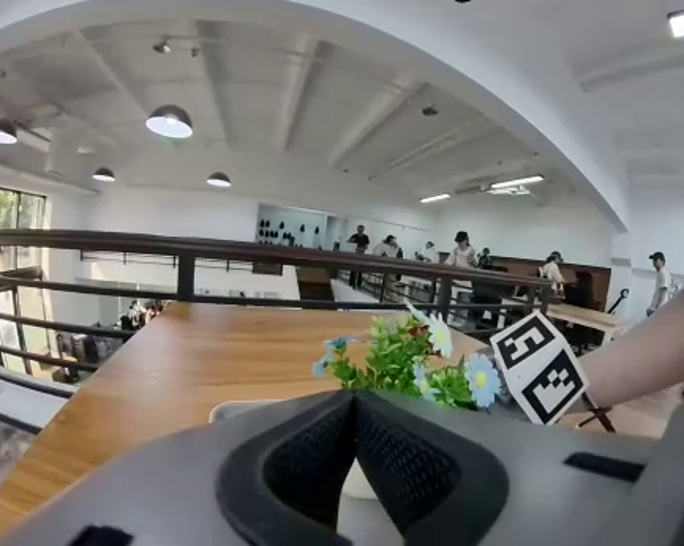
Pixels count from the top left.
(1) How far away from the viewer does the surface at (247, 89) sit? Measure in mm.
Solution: 3485
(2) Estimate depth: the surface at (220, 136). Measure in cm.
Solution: 489.7
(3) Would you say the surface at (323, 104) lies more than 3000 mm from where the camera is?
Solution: yep
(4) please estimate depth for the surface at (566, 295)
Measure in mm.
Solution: 2165
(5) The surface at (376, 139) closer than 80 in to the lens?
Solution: nope
